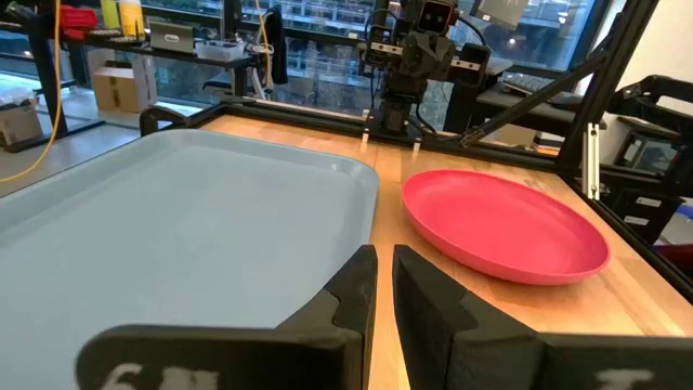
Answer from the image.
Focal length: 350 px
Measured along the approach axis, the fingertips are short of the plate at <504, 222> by 34.3 centimetres.
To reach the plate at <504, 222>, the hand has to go right.
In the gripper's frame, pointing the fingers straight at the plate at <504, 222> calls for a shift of 20.0 centimetres right and 13.9 centimetres down.
